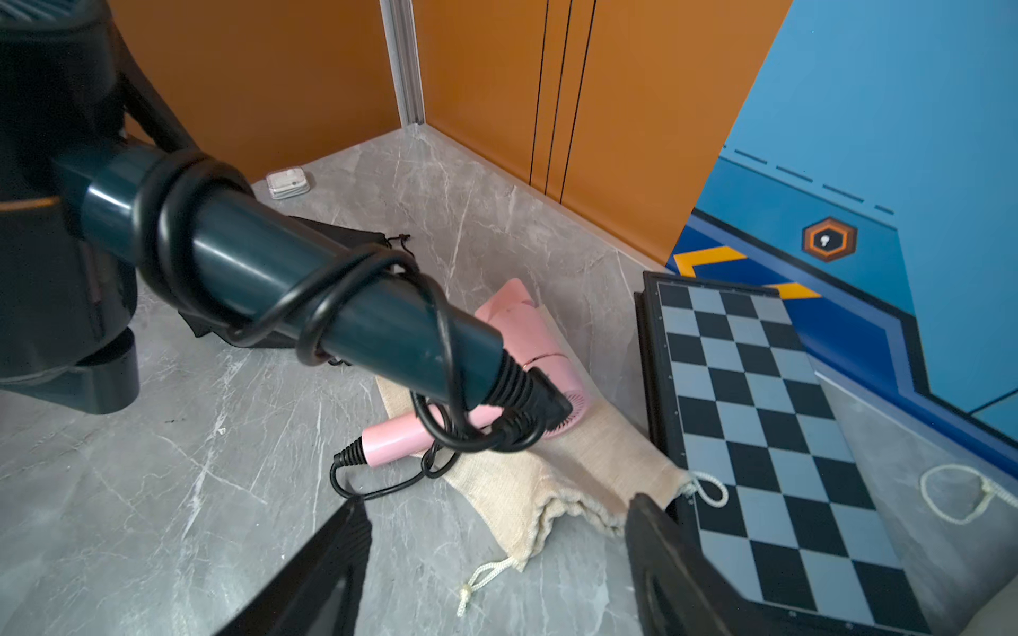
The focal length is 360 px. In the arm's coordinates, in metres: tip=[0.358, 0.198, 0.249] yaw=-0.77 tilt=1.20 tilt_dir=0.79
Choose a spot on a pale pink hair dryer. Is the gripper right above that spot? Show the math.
Pale pink hair dryer: pixel (397, 438)
Where the gripper would land: (489, 604)
Gap right in the image ≈ -0.080 m
Gap up in the image ≈ 0.102 m
Image right, in the arm's axes = (cos(yaw), sin(yaw)) = (cos(-0.77), sin(-0.77)) = (0.718, -0.696)
Image up, in the arm's axes = (-sin(yaw), cos(yaw)) = (0.696, 0.718)
Move = gap right × image right + gap up × image up = -0.080 × (0.718, -0.696) + 0.102 × (0.696, 0.718) = (0.014, 0.129) m
Goal = tip + move = (0.358, 0.198) + (0.014, 0.129) = (0.372, 0.327) m
Distance to move = √(0.014² + 0.129²) = 0.130 m
Lined up (within 0.02 m)? 0.130 ≥ 0.02, so no
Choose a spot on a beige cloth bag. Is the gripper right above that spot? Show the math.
Beige cloth bag: pixel (595, 462)
Where the gripper would land: (489, 604)
Gap right in the image ≈ 0.093 m
Gap up in the image ≈ 0.095 m
Image right, in the arm's axes = (cos(yaw), sin(yaw)) = (cos(-0.77), sin(-0.77)) = (0.718, -0.696)
Image up, in the arm's axes = (-sin(yaw), cos(yaw)) = (0.696, 0.718)
Move = gap right × image right + gap up × image up = 0.093 × (0.718, -0.696) + 0.095 × (0.696, 0.718) = (0.133, 0.003) m
Goal = tip + move = (0.358, 0.198) + (0.133, 0.003) = (0.491, 0.201) m
Distance to move = √(0.133² + 0.003²) = 0.133 m
Lined up (within 0.02 m)? 0.133 ≥ 0.02, so no
